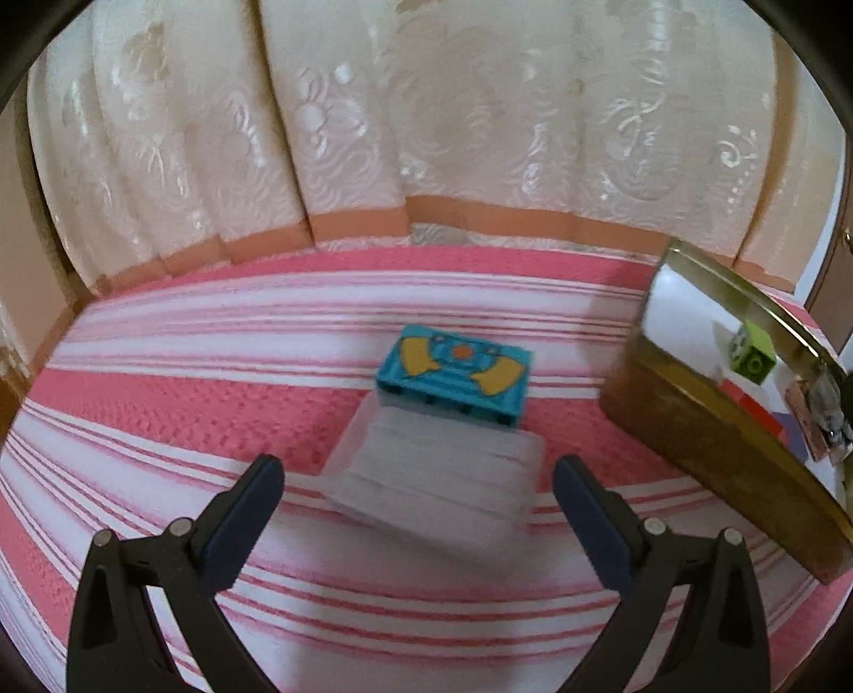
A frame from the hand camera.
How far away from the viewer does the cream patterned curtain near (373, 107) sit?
about 0.188 m
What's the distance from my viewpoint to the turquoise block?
about 0.139 m
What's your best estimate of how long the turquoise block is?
about 0.063 m
